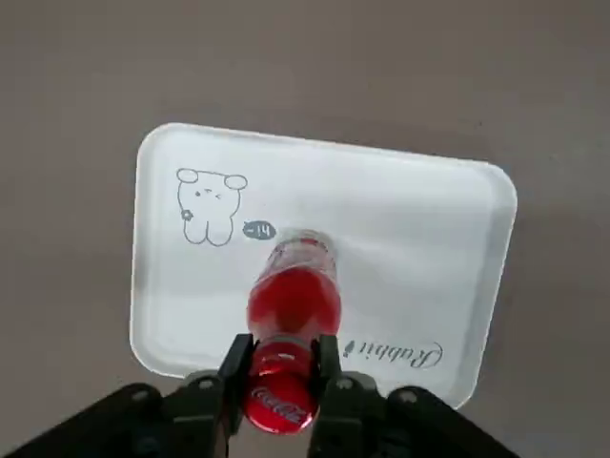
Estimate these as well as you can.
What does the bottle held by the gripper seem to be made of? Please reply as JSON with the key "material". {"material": "plastic"}
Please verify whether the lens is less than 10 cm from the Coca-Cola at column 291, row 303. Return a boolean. false
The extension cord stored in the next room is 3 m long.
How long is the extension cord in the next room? The extension cord is 3 m long.
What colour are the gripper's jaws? The gripper's jaws are black.
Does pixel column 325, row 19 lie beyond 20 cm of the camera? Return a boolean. true
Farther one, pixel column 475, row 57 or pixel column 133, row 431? pixel column 475, row 57
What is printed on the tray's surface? It has a line drawing of a cute cartoon animal, a small grey carrot-like mark and the word "Rabbit" in fancy script.
